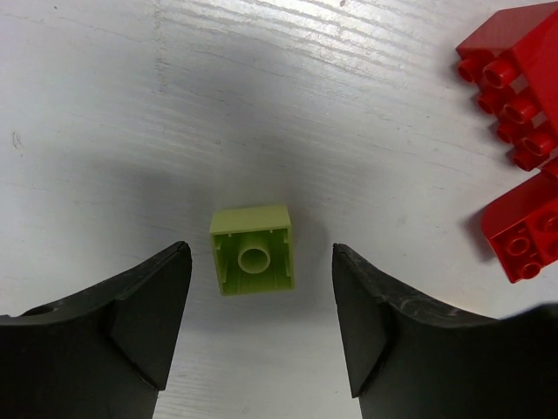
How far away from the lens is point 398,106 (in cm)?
13.6

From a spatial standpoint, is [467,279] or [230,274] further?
[467,279]

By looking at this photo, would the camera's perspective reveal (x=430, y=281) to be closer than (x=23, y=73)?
No

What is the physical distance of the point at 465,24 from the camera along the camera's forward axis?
0.125 meters

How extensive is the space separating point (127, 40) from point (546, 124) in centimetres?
14.8

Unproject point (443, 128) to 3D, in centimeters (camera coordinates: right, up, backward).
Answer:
(7.1, 3.5, -14.1)

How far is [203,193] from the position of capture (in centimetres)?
14.8

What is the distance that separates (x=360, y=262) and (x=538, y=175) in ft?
0.331

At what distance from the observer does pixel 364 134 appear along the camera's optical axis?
0.141m

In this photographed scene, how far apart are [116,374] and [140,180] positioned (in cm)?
8.5

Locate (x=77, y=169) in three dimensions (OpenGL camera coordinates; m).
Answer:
(-0.081, 0.018, -0.141)

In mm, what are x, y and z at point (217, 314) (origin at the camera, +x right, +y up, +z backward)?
(-29, -53, -178)

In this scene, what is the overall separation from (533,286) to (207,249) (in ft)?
0.564

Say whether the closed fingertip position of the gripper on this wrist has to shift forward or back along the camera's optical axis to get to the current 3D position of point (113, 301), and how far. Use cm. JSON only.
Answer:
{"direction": "back", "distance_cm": 6.7}

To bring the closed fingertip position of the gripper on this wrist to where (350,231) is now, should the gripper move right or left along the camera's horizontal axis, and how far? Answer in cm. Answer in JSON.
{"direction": "right", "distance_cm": 4.2}

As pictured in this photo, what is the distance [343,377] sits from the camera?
20.3 cm

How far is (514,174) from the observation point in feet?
0.497

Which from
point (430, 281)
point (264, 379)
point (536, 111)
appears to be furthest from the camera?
point (264, 379)

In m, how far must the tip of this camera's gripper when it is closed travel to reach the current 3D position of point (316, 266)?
0.034

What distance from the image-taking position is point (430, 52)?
12.8cm

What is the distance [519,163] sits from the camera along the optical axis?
0.470 ft

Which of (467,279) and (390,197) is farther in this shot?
(467,279)

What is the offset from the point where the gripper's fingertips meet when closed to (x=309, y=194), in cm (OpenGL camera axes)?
(2.2, 2.5, -0.2)

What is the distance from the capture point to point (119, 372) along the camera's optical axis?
3.23 inches

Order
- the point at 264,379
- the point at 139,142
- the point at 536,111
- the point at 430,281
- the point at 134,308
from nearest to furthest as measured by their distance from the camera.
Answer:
the point at 134,308 < the point at 536,111 < the point at 139,142 < the point at 430,281 < the point at 264,379

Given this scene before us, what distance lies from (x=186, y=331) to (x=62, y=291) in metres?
0.064
